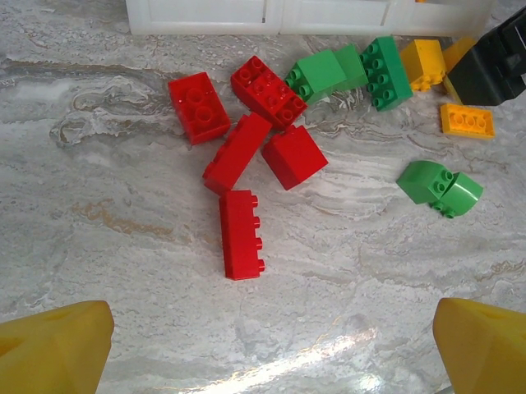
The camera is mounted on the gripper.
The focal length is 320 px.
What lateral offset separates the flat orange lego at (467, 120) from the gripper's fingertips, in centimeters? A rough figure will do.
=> 21 right
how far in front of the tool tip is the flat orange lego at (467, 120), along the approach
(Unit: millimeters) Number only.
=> 284
